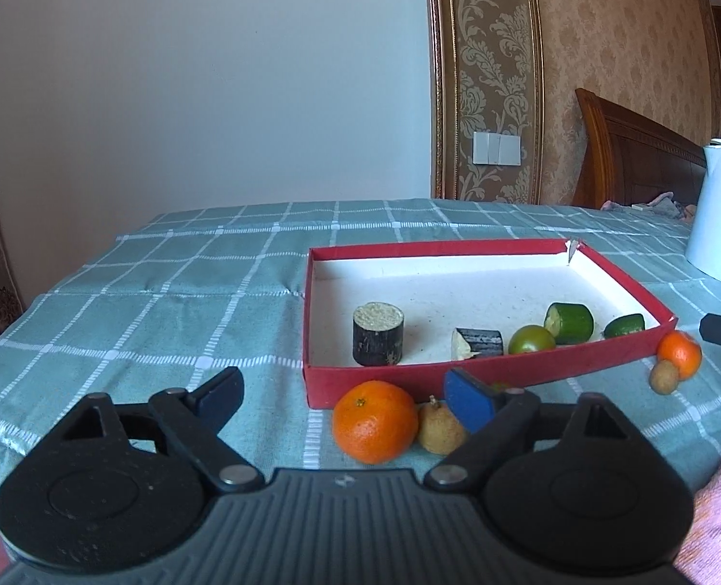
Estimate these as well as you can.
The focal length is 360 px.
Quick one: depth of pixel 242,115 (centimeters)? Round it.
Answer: About 72 cm
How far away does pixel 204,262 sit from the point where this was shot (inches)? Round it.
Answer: About 16 in
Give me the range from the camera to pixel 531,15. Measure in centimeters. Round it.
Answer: About 72 cm
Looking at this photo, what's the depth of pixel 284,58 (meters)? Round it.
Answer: About 0.69 m
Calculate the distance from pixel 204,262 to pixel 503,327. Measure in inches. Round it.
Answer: About 13 in
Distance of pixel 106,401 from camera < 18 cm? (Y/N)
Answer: Y
